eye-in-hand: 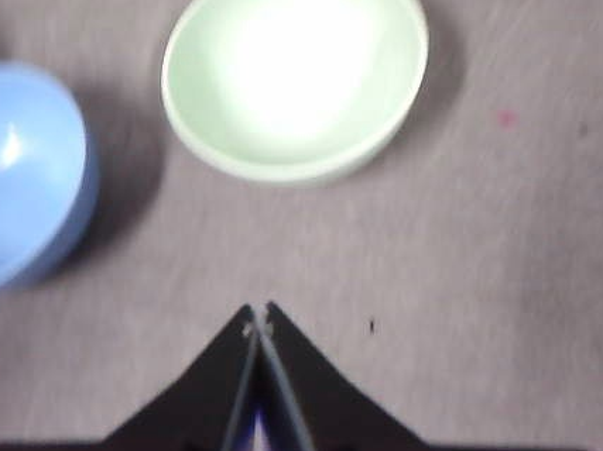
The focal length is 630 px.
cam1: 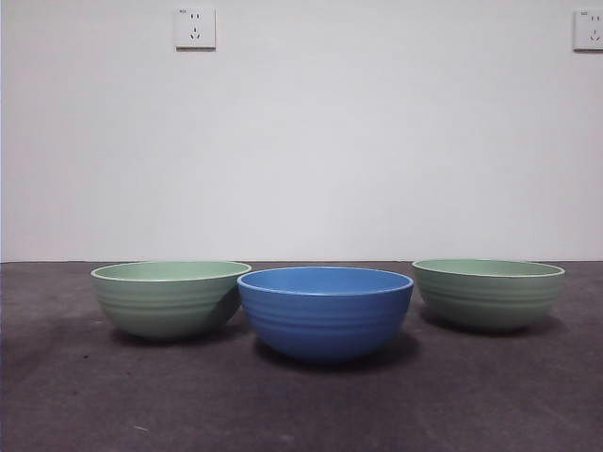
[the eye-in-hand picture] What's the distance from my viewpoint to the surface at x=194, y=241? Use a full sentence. The camera depth at the surface at x=194, y=241 is 0.357 m.
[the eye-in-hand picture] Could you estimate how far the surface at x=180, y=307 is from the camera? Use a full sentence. The surface at x=180, y=307 sits 0.345 m from the camera.
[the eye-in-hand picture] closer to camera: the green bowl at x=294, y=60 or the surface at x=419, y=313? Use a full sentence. Comparing the green bowl at x=294, y=60 and the surface at x=419, y=313, the smaller distance from the camera belongs to the surface at x=419, y=313.
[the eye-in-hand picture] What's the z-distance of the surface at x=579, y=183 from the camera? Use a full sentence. Measured from the camera, the surface at x=579, y=183 is 0.328 m away.
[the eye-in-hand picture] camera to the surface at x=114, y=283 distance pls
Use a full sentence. The surface at x=114, y=283 lies at roughly 0.357 m from the camera.
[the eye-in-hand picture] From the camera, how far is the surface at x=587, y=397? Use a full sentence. The surface at x=587, y=397 sits 0.297 m from the camera.
